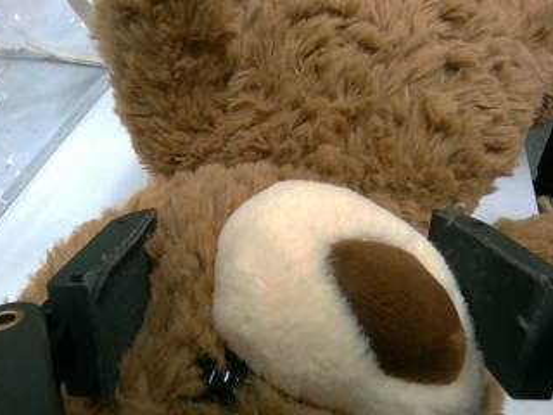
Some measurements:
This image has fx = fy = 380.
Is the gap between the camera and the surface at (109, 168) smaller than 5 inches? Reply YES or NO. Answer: NO
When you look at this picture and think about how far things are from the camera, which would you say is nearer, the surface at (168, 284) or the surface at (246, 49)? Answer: surface at (168, 284)
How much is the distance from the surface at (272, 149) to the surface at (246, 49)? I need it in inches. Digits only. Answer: 1.6
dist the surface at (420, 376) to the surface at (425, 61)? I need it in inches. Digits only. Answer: 4.8
